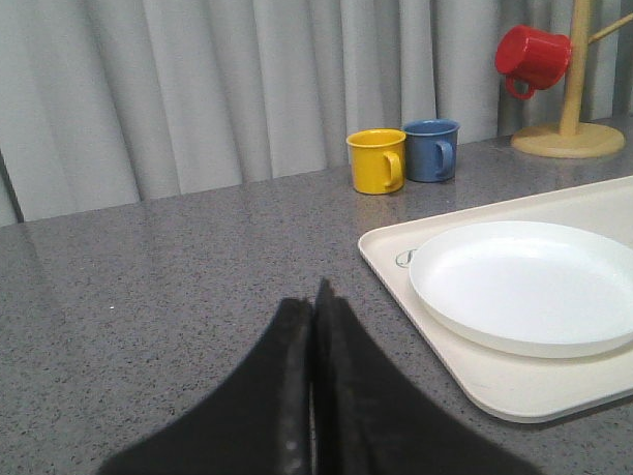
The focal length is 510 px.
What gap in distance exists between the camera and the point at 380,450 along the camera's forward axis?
0.061 m

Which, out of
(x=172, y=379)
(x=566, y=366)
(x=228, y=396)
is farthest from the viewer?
(x=172, y=379)

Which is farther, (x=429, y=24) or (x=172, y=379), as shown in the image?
(x=429, y=24)

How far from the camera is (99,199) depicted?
2.323ft

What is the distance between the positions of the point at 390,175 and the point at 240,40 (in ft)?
0.901

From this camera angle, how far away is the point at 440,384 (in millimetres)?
343

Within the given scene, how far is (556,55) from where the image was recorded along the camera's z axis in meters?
0.668

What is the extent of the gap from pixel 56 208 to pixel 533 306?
2.008ft

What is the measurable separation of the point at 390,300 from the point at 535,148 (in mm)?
436

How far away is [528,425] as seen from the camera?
1.004 ft

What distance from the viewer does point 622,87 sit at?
2.812 feet

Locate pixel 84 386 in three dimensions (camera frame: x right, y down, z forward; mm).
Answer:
(-170, 109, 379)

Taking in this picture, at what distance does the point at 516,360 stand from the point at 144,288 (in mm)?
342

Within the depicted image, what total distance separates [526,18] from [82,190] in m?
0.707

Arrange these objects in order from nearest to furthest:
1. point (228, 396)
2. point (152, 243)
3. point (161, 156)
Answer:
point (228, 396) → point (152, 243) → point (161, 156)

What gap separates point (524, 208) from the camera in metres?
0.575

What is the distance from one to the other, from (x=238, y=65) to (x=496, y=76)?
1.319 feet

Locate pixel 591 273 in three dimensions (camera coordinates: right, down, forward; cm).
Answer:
(23.4, 3.1, 43.7)

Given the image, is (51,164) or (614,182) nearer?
(614,182)

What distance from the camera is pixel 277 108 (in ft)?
2.358

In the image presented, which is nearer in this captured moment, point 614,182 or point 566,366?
point 566,366

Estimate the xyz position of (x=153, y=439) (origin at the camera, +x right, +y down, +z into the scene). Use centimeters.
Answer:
(-1.9, 2.4, 6.2)

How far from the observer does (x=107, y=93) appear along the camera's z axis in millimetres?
659
